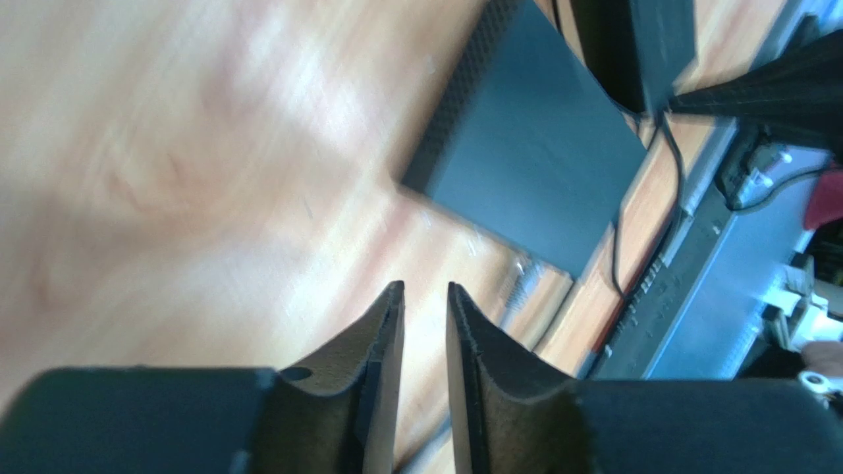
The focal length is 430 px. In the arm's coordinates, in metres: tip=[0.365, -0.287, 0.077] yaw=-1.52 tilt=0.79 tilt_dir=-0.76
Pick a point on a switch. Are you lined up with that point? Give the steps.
Switch: pixel (535, 168)
Spot straight below the gripper: (347, 243)
Offset right in the picture ≈ 0.095 m
Offset up in the picture ≈ 0.028 m
Picture right, in the arm's axes = (cos(yaw), sin(yaw)) = (cos(-1.52), sin(-1.52)) = (0.051, -0.999)
Picture up, in the arm's axes = (-sin(yaw), cos(yaw)) = (0.999, 0.051)
Move = offset right × picture right + offset up × picture up = 0.095 × (0.051, -0.999) + 0.028 × (0.999, 0.051) = (0.033, -0.093) m
New position = tip + move = (0.365, -0.287) + (0.033, -0.093) = (0.398, -0.380) m
Distance to move = √(0.033² + (-0.093)²) = 0.099 m
Lined up (within 0.02 m)? 0.099 ≥ 0.02, so no
